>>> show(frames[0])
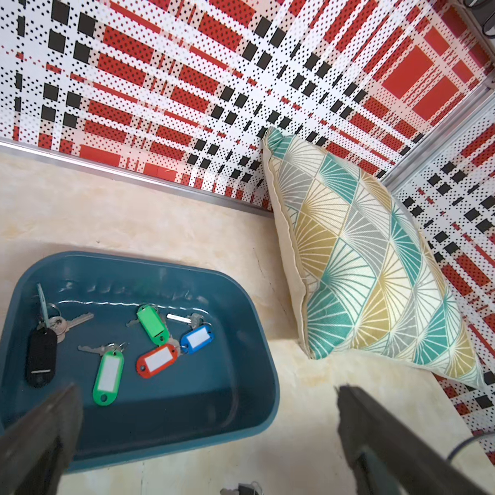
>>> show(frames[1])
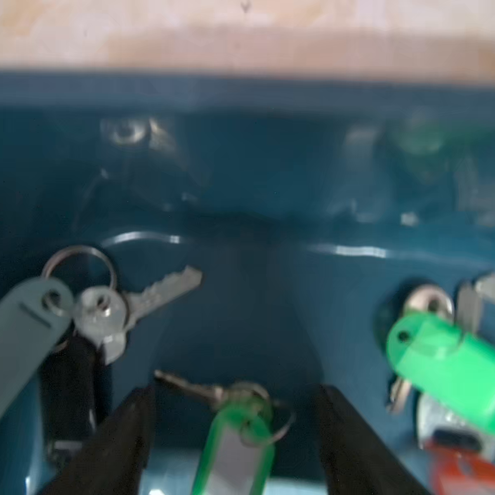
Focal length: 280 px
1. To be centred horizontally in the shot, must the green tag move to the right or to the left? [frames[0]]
right
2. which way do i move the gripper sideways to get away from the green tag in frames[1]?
left
